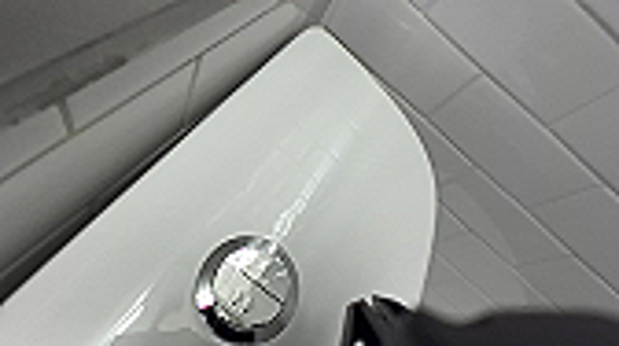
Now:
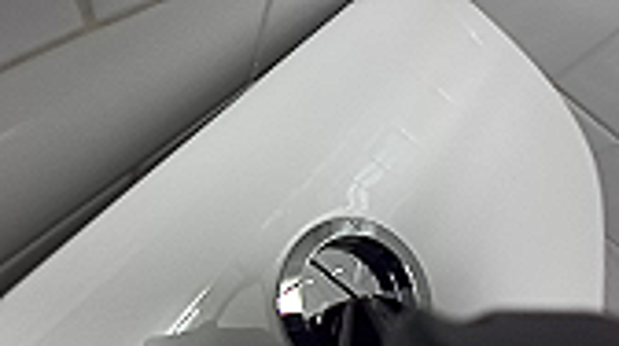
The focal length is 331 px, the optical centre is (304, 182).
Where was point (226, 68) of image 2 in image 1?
[161, 123]
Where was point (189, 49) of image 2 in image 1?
[131, 122]
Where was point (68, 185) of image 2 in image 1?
[38, 223]
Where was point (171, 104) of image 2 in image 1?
[117, 157]
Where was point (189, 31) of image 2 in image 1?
[130, 112]
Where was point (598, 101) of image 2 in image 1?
[459, 133]
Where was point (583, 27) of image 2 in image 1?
[443, 81]
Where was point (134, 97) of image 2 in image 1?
[89, 159]
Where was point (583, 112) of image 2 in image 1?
[451, 140]
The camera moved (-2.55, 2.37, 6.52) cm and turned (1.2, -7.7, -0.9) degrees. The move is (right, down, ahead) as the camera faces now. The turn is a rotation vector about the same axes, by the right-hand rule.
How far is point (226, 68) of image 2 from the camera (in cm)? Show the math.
In image 1: (161, 123)
Lens distortion: small
Corrected for the turn = (161, 123) rotated by (-1.2, 7.7, 0.9) degrees = (212, 131)
Shift in y = 131 - 68 = 63 px
Pixels from centre = 131 - 182 = -51 px
Depth = (focal length * move down - pixels from centre * move ahead) / shift = (331 * 2.37 - (-51) * 6.52) / 63 = (784.47 - (-332.52)) / 63 = 1116.99 / 63 = 17.7 cm
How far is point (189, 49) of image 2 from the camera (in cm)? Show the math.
In image 1: (131, 122)
Lens distortion: small
Corrected for the turn = (131, 122) rotated by (-1.2, 7.7, 0.9) degrees = (186, 130)
Shift in y = 130 - 49 = 81 px
Pixels from centre = 130 - 182 = -52 px
Depth = (focal length * move down - pixels from centre * move ahead) / shift = (331 * 2.37 - (-52) * 6.52) / 81 = (784.47 - (-339.04)) / 81 = 1123.51 / 81 = 13.9 cm
